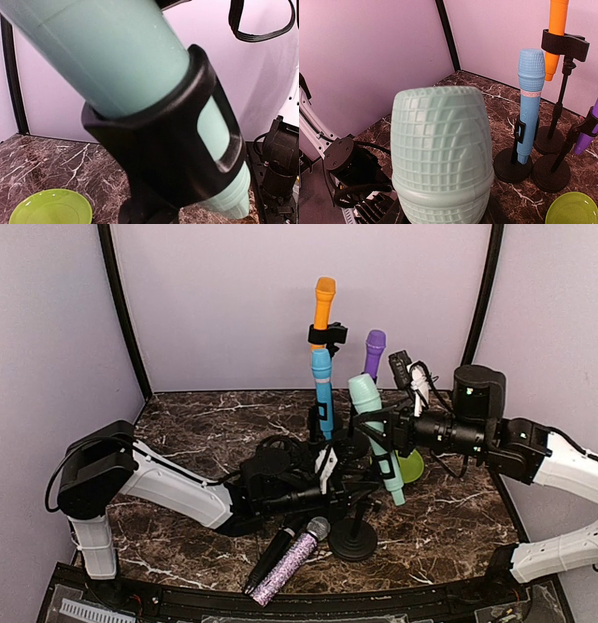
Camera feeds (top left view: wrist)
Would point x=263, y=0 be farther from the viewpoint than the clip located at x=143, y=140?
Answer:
Yes
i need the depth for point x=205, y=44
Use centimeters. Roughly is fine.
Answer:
51cm
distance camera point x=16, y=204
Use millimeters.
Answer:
353mm
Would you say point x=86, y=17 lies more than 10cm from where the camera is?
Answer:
No
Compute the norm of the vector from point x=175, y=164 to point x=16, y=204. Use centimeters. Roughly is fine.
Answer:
43cm
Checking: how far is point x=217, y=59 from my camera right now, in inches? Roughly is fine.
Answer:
20in
